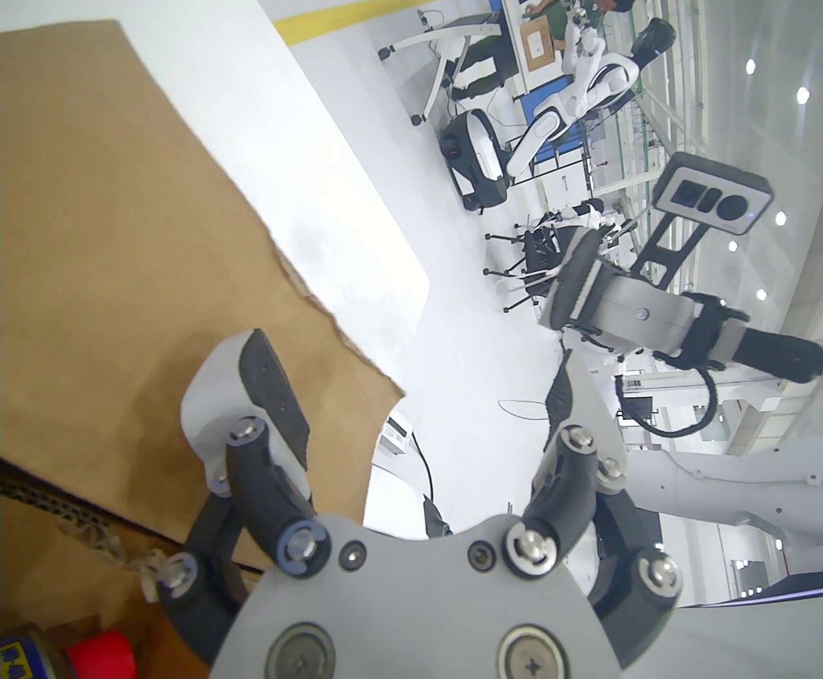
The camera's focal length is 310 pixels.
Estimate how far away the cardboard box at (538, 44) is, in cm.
157.6
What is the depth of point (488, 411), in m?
2.39
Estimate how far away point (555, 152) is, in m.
3.73
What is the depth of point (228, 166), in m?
0.27
